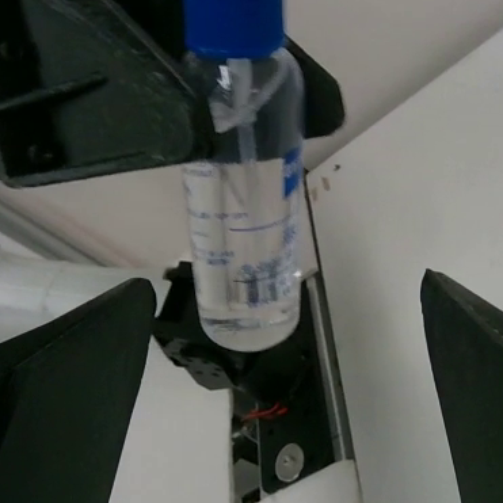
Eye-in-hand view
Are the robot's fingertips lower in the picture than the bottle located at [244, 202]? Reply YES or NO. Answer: YES
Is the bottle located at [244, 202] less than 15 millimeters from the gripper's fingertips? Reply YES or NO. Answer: NO
